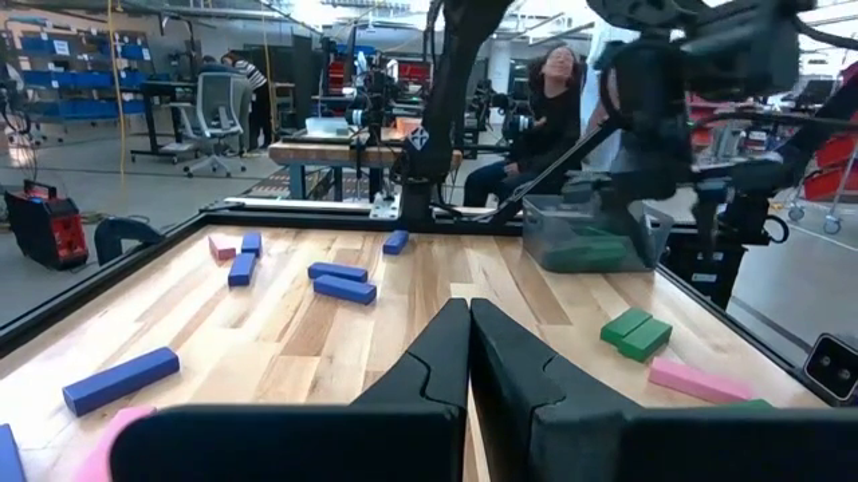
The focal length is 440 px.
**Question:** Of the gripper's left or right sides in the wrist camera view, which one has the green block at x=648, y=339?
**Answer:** right

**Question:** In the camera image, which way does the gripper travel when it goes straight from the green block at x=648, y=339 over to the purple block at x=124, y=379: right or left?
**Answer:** left

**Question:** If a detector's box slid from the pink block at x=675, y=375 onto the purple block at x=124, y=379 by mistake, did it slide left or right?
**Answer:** left

